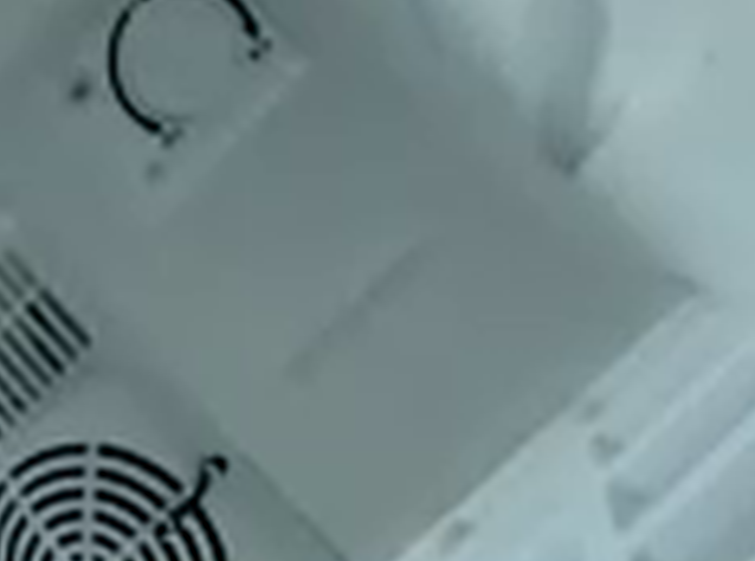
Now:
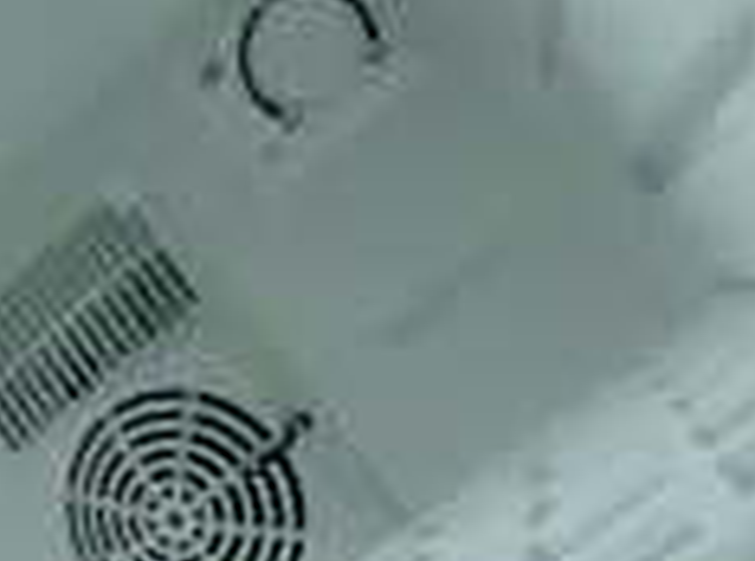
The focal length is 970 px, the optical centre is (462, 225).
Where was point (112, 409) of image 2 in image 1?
[13, 470]
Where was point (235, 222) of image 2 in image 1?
[122, 253]
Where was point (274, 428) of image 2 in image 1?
[185, 478]
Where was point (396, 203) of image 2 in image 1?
[292, 214]
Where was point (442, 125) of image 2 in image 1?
[334, 123]
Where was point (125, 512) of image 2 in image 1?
out of view
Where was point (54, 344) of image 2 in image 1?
out of view
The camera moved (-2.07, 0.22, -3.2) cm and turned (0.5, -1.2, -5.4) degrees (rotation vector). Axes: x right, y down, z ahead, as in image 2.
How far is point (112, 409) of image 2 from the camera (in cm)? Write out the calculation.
Same point in image 1: (13, 470)
Lens distortion: too large to triangulate
Estimated depth ≈ 30.2 cm
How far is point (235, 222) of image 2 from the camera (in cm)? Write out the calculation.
Same point in image 1: (122, 253)
Lens distortion: too large to triangulate
Estimated depth ≈ 30.5 cm
